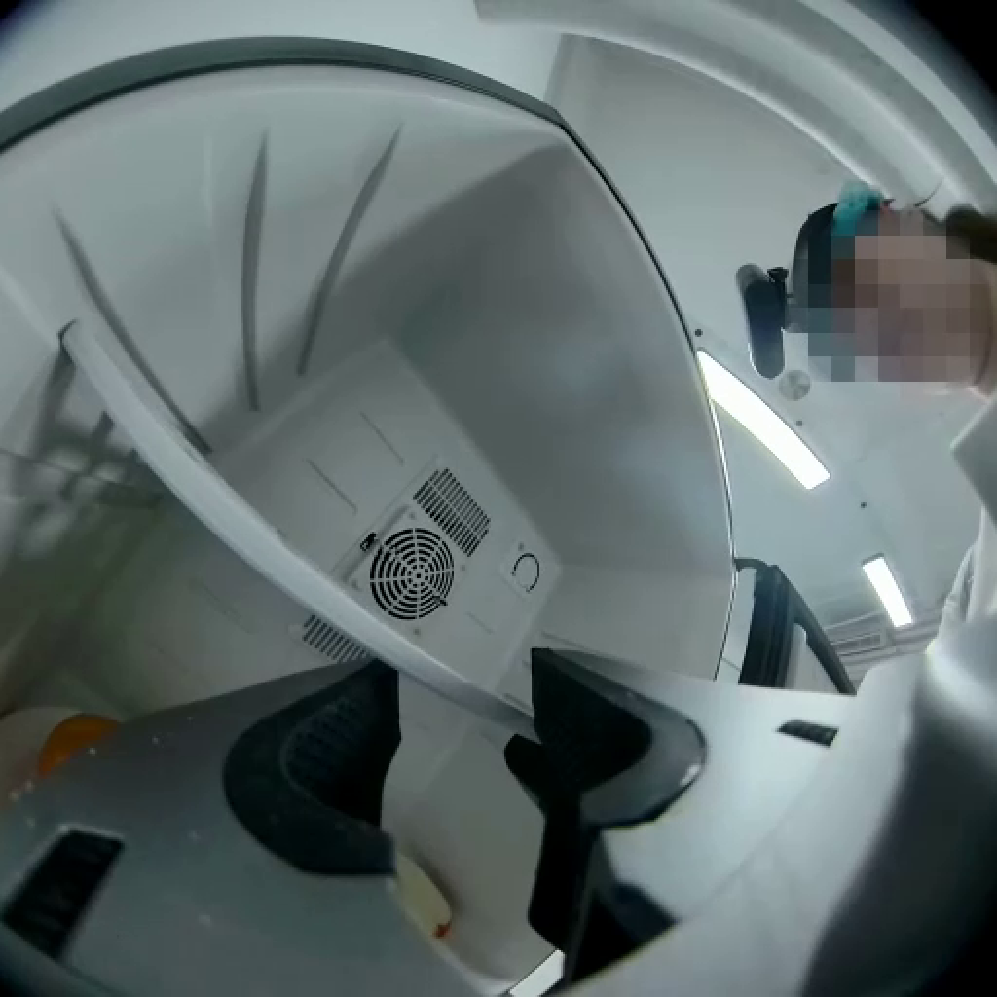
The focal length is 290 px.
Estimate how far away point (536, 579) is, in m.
0.35
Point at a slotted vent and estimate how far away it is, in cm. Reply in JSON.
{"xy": [456, 513], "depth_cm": 28.3}
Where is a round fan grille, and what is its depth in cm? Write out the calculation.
Position in the image: (411, 571)
Opposite edges: (411, 528), (411, 620)
Apparent span = 620 − 528 = 92 px
Physical span ≈ 8.0 cm
Depth = focal length × physical span / apparent span = 290 × 8.0 / 92 = 25.2 cm
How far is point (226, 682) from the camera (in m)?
0.16
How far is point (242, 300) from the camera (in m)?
0.07
